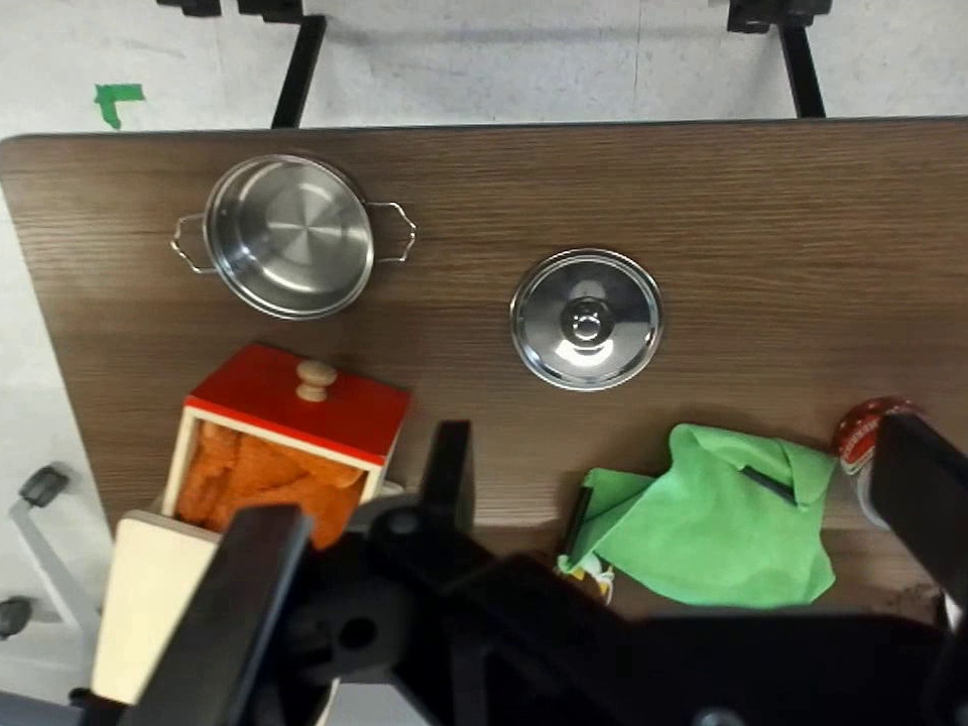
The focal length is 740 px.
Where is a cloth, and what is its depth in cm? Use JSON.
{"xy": [724, 535], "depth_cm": 53.9}
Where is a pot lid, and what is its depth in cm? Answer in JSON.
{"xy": [587, 321], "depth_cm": 49.3}
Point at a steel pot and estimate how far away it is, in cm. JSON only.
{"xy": [290, 238], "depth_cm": 47.7}
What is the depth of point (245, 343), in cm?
52.0
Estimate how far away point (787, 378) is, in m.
0.510
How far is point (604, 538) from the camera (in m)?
0.524
